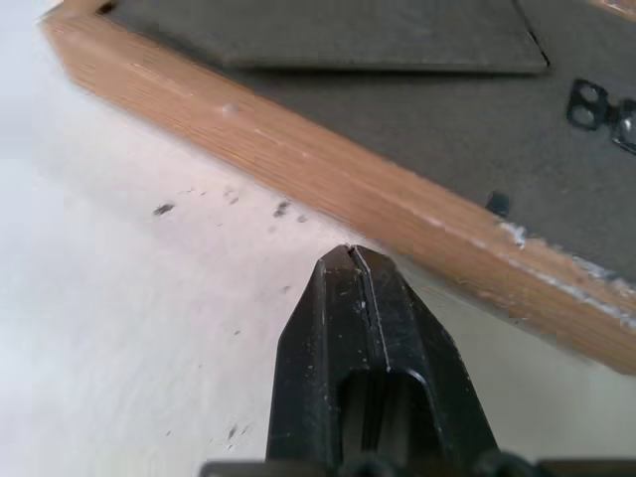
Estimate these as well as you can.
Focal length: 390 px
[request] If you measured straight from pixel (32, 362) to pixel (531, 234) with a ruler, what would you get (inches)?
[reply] 4.8 inches
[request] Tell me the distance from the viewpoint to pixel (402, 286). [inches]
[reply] 3.0 inches
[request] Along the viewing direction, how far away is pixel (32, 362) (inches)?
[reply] 3.5 inches
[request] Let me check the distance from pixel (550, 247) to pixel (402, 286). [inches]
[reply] 1.6 inches
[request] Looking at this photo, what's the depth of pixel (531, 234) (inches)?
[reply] 3.8 inches
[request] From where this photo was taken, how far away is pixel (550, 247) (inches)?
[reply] 3.5 inches
